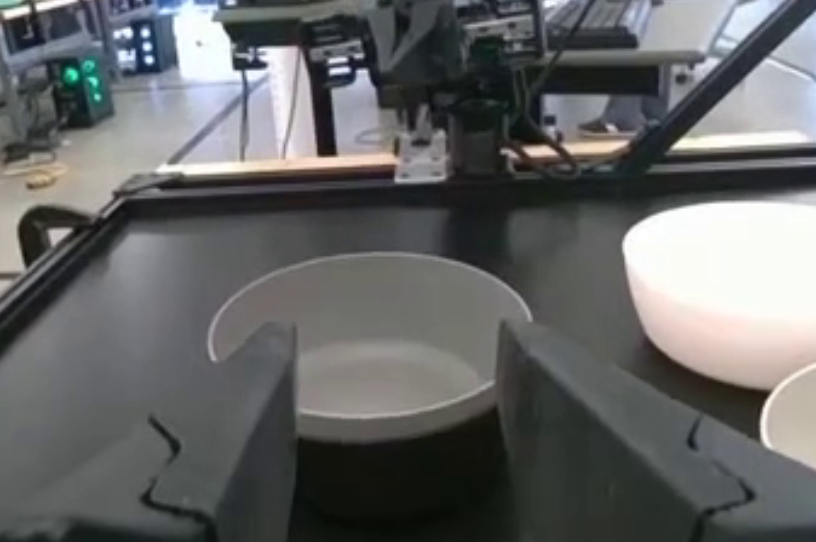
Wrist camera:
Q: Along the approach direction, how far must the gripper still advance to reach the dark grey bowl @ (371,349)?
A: 12.3 inches
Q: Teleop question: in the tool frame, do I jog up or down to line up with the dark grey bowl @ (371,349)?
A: down
